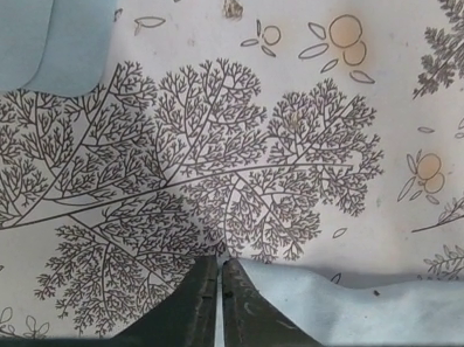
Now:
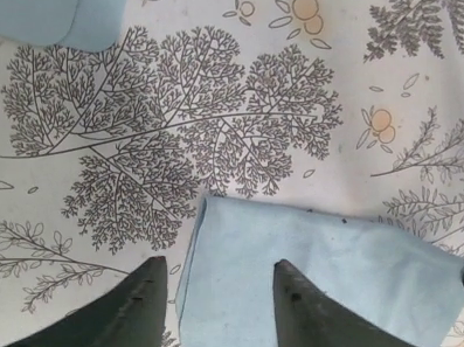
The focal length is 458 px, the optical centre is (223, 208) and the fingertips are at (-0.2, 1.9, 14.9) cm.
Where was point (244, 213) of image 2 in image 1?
[257, 279]
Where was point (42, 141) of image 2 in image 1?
[7, 211]
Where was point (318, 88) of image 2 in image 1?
[356, 131]
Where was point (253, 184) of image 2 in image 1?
[272, 248]
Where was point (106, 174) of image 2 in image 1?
[91, 246]
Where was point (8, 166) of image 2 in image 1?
out of view
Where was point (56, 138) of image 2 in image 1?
[25, 206]
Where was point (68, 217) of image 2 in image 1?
[43, 299]
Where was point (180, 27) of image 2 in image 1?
[185, 61]
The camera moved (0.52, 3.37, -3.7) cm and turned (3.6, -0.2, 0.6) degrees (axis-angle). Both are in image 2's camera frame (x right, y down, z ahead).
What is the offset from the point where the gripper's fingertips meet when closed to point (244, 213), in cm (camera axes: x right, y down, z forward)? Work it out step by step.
Same point in image 1: (257, 279)
Lens distortion: small
Corrected for the turn = (257, 279) rotated by (-3.6, 0.2, -0.6) degrees = (260, 308)
Shift in y = 308 − 213 = 95 px
Pixels from centre = 308 − 208 = 100 px
Depth = (focal length × move down − pixels from centre × move ahead) ÷ shift = (458 × 3.37 − 100 × (-3.7)) ÷ 95 = (1543.46 − (-370)) ÷ 95 = 1913.46 ÷ 95 = 20.1 cm
Right of the camera = (x − centre x) × depth ÷ focal length = (244 − 223) × 20.1 ÷ 458 = 0.9 cm
Down from the camera = (y − centre y) × depth ÷ focal length = (213 − 208) × 20.1 ÷ 458 = 0.2 cm
Offset = (right, down, depth) − fingertips = (0.9, 0.2, 20.1) − (-0.2, 1.9, 14.9) = (1.1, -1.7, 5.2) cm
Would the fingertips close on that exact spot? no
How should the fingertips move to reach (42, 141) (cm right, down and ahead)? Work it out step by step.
Same point in image 1: (7, 211)
Lens distortion: small
Corrected for the turn = (7, 211) rotated by (-3.6, 0.2, -0.6) degrees = (9, 242)
Shift in y = 242 − 141 = 101 px
Pixels from centre = 242 − 208 = 34 px
Depth = (focal length × move down − pixels from centre × move ahead) ÷ shift = (458 × 3.37 − 34 × (-3.7)) ÷ 101 = (1543.46 − (-125.8)) ÷ 101 = 1669.26 ÷ 101 = 16.5 cm
Right of the camera = (x − centre x) × depth ÷ focal length = (42 − 223) × 16.5 ÷ 458 = -6.5 cm
Down from the camera = (y − centre y) × depth ÷ focal length = (141 − 208) × 16.5 ÷ 458 = -2.4 cm
Offset = (right, down, depth) − fingertips = (-6.5, -2.4, 16.5) − (-0.2, 1.9, 14.9) = (-6.3, -4.3, 1.6) cm
Would the fingertips close on that exact spot? no
